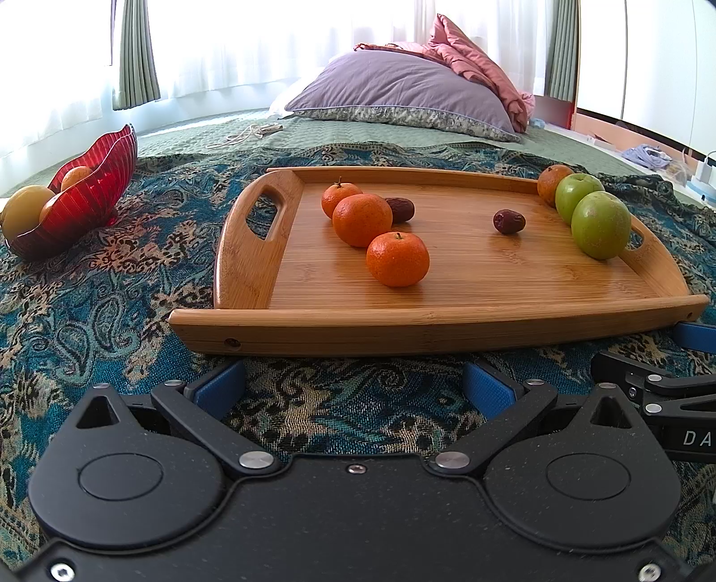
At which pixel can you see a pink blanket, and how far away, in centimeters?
[475,67], 87.5 centimeters

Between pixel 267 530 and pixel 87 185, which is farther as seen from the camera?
pixel 87 185

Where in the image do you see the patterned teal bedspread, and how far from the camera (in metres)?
(89, 313), 0.178 metres

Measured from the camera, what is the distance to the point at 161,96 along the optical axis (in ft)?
4.372

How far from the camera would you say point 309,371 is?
0.152 meters

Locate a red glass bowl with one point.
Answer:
(84, 197)

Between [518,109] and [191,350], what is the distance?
1.094 meters

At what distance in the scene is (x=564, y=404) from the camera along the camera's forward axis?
0.080m

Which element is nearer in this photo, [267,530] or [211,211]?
[267,530]

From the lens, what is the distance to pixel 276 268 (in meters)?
0.211

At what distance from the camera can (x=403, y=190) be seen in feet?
1.117

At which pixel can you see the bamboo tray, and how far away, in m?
(424,331), 0.147 m

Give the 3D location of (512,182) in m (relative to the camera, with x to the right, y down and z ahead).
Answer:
(0.187, -0.119, 0.357)

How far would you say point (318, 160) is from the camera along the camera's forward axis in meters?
0.427

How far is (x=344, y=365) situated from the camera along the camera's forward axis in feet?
0.510

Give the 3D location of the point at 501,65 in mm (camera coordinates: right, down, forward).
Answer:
(753, -1120, 1340)

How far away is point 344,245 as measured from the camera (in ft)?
0.782

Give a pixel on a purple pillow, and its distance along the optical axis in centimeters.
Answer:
(402, 94), 83.1 centimeters

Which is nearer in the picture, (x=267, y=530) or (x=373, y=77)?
(x=267, y=530)

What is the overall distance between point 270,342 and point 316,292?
0.053 metres

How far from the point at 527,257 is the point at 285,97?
1067mm

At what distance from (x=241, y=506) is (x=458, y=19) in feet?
6.216
